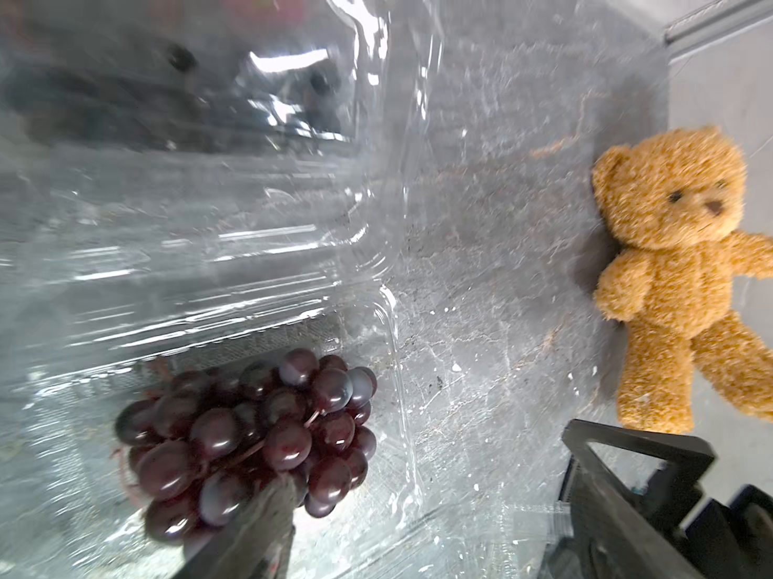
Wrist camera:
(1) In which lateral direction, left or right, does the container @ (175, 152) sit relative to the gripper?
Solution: Hmm, left.
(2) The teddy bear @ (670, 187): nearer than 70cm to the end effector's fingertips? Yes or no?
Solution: Yes.
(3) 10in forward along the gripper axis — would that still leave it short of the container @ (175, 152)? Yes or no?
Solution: No.
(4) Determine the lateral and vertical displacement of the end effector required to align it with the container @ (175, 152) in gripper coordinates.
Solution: Move the gripper 12.9cm left and 7.1cm up.
